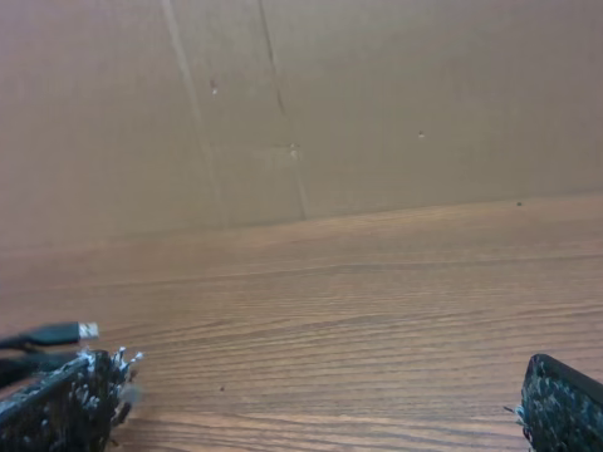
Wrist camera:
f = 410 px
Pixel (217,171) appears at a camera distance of 66.7 cm.
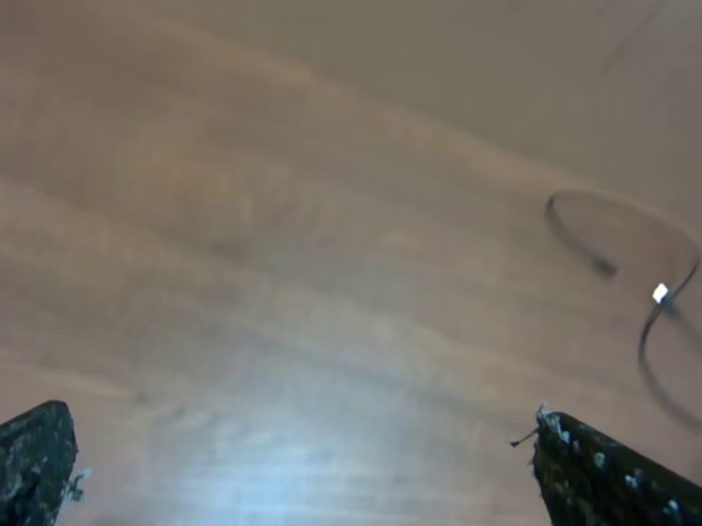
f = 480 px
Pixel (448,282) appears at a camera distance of 59.4 cm.
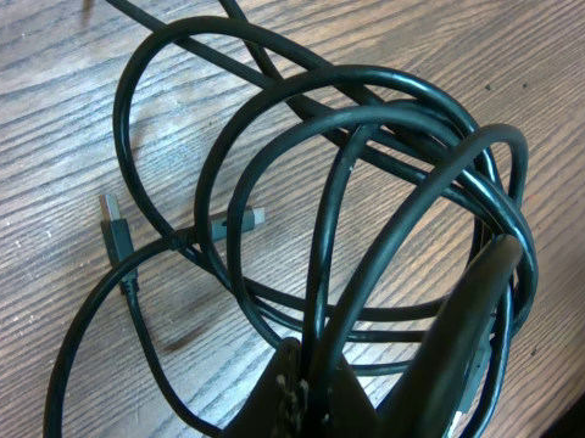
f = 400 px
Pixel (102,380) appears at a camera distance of 19.8 cm.
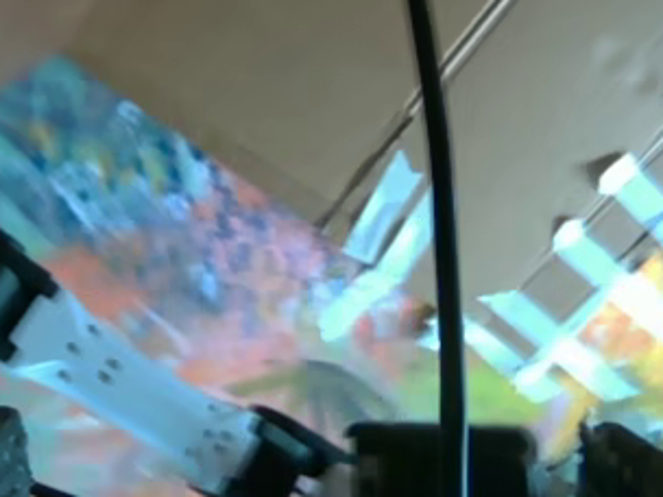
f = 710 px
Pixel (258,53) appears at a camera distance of 93.9 cm.
